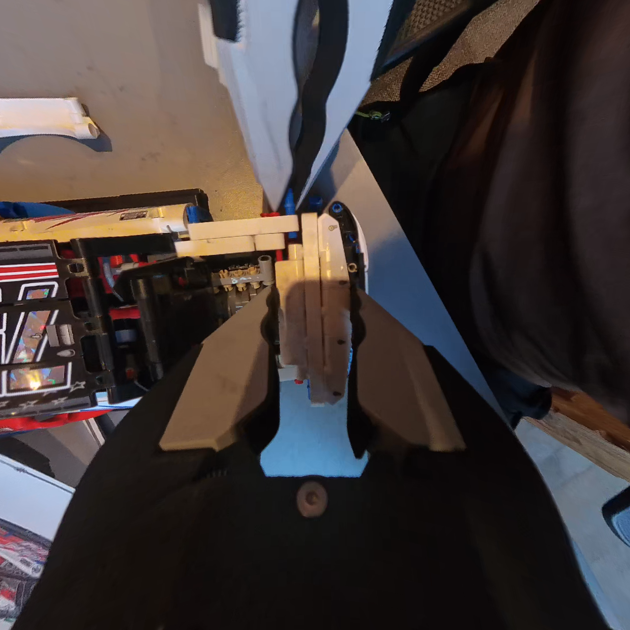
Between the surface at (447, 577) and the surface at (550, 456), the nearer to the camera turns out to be the surface at (447, 577).
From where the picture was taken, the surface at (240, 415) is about 69 millimeters away.
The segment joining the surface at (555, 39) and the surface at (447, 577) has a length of 263 millimeters.
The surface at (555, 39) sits 156 millimeters from the camera.
